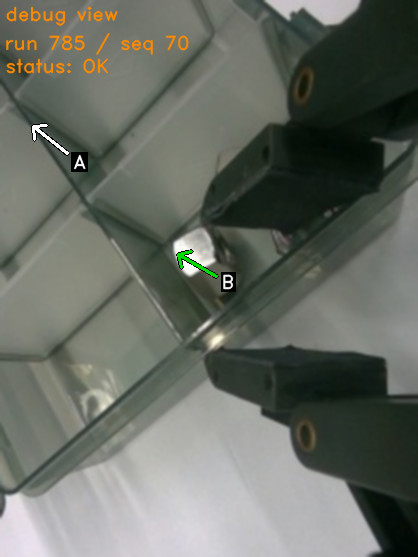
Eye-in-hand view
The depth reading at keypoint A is 12.6 centimetres.
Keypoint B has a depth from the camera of 12.0 centimetres.
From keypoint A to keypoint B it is 5.7 centimetres.
